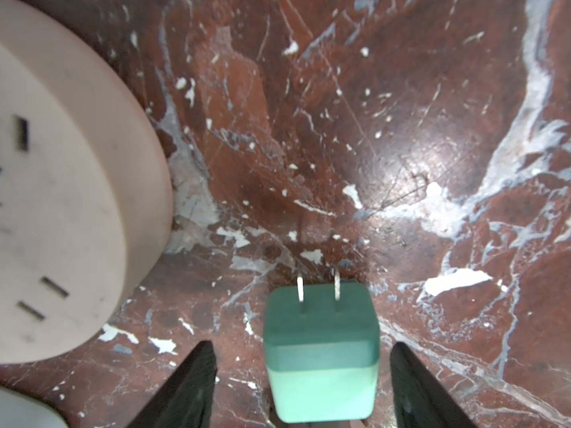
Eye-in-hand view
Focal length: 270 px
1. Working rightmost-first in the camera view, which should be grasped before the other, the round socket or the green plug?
the green plug
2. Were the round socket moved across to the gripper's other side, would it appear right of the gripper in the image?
yes
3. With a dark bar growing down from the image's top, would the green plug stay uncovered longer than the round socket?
yes
